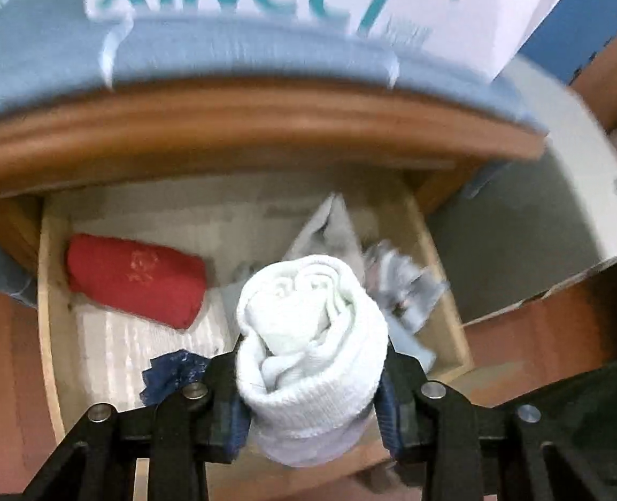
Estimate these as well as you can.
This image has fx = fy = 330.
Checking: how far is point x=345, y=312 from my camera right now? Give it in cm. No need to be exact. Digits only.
10
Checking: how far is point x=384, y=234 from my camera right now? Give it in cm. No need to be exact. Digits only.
37
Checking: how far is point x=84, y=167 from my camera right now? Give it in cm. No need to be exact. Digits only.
10
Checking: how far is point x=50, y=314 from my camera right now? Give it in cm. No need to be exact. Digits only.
21
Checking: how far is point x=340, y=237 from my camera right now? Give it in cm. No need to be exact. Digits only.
31
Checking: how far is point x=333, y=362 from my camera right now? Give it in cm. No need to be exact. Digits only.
8
